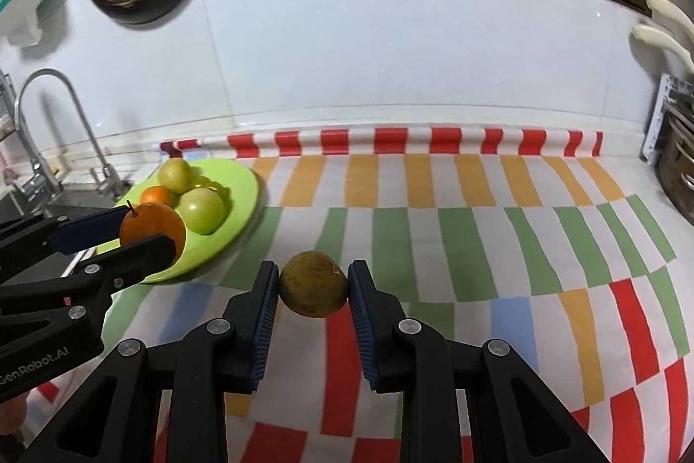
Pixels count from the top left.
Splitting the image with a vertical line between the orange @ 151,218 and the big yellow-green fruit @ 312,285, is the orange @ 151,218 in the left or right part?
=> left
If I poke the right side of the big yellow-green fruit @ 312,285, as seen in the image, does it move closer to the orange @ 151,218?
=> yes
